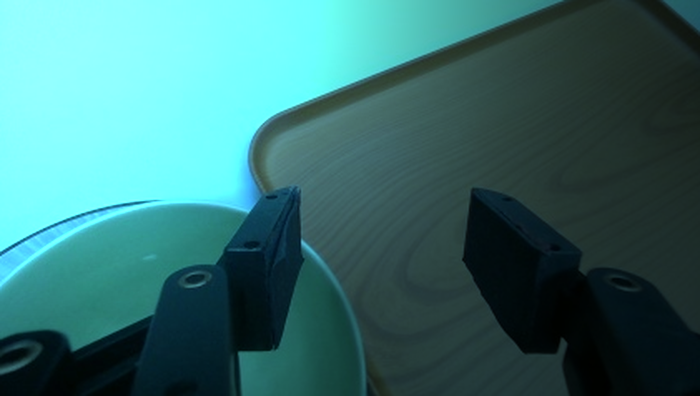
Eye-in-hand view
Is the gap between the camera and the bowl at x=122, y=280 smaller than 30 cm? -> yes
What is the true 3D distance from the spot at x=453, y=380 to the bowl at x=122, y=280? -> 16.0 cm
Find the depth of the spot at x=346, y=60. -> 25.6 cm
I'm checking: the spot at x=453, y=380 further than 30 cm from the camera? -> no
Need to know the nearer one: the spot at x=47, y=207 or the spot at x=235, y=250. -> the spot at x=235, y=250
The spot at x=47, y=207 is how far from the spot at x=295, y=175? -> 13.3 cm
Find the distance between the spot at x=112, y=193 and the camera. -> 19.8 cm
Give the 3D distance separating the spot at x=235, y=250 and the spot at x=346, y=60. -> 21.4 cm
